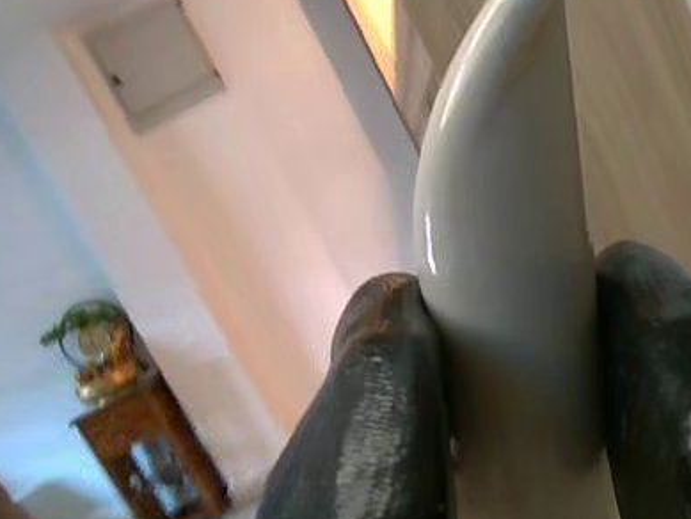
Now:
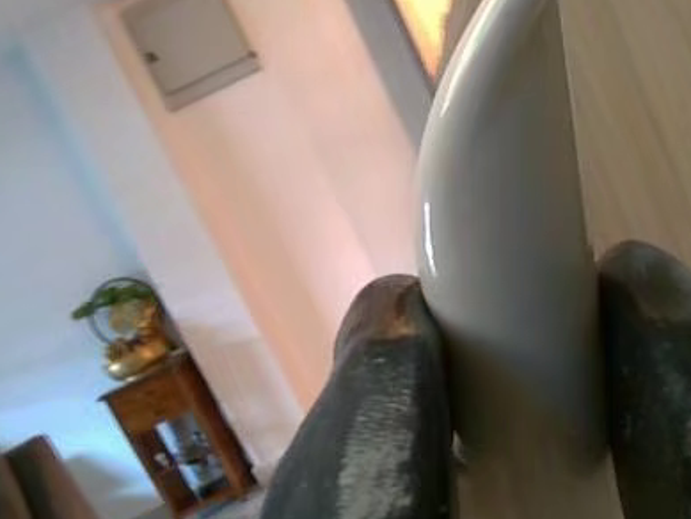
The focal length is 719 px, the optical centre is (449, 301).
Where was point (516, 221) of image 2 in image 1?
moved
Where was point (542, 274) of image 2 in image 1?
moved
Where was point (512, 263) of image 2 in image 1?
moved
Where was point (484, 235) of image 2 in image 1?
moved
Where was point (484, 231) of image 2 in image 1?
moved
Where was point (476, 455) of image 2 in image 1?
on the gripper
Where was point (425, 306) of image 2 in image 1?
on the gripper
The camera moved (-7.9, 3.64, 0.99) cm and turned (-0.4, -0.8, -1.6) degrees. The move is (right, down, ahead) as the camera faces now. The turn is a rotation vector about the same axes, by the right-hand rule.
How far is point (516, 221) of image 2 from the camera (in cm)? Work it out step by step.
In image 1: it moved, so can't triangulate
Depth: about 7.7 cm
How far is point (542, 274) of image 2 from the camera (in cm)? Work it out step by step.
In image 1: it moved, so can't triangulate
Depth: about 7.9 cm
